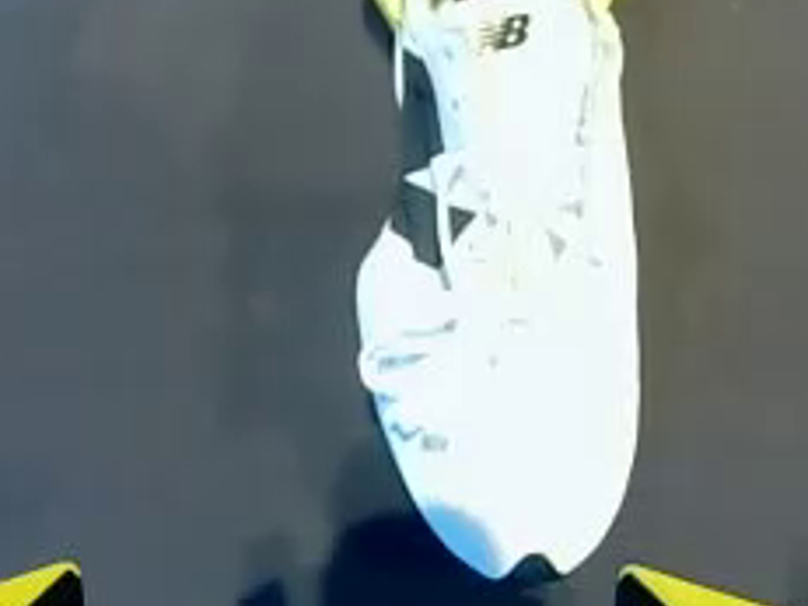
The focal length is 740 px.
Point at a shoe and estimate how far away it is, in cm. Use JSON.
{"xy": [501, 264], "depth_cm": 24.0}
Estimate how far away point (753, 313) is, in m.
0.304
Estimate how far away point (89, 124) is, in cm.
36.2
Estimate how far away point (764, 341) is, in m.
0.301
